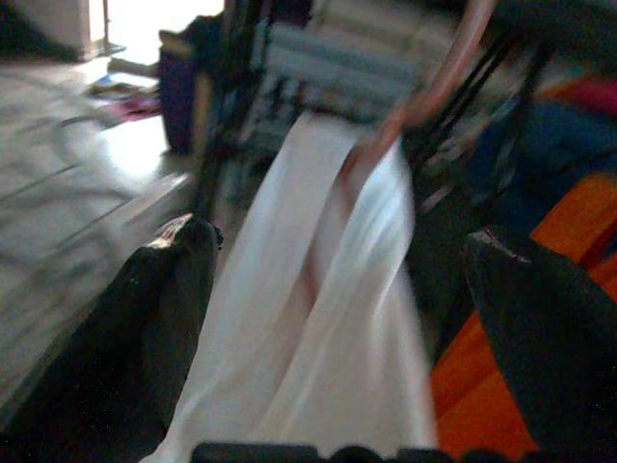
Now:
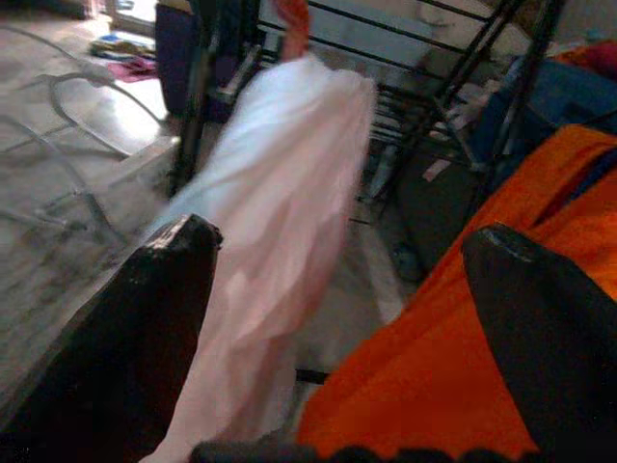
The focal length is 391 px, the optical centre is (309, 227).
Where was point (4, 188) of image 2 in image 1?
[12, 231]
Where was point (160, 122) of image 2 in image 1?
[161, 159]
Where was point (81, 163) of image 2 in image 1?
[87, 203]
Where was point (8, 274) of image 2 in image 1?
[19, 317]
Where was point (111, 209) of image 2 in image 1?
[118, 248]
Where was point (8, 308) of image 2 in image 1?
[20, 352]
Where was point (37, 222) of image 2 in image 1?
[46, 263]
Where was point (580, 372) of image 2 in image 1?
on the gripper
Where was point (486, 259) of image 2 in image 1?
on the gripper
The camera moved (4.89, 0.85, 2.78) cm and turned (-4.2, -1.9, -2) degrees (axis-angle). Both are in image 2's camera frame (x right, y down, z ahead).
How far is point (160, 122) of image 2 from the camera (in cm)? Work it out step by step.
Match in image 1: (161, 159)
Lens distortion: small
Without the rotation = (161, 159) rotated by (4.2, 1.9, 2) degrees = (176, 125)
Parallax in x = 176 − 160 = 16 px
Pixels from centre = 176 − 309 = -133 px
Depth = (focal length × move right − pixels from centre × move ahead) ÷ parallax = (391 × 4.89 − (-133) × 2.78) ÷ 16 = (1911.99 − (-369.74)) ÷ 16 = 2281.73 ÷ 16 = 142.6 cm
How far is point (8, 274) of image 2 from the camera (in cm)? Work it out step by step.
Match in image 1: (19, 317)
Lens distortion: small
Without the rotation = (19, 317) rotated by (4.2, 1.9, 2) degrees = (40, 276)
Parallax in x = 40 − 8 = 32 px
Pixels from centre = 40 − 309 = -269 px
Depth = (focal length × move right − pixels from centre × move ahead) ÷ parallax = (391 × 4.89 − (-269) × 2.78) ÷ 32 = (1911.99 − (-747.82)) ÷ 32 = 2659.81 ÷ 32 = 83.1 cm
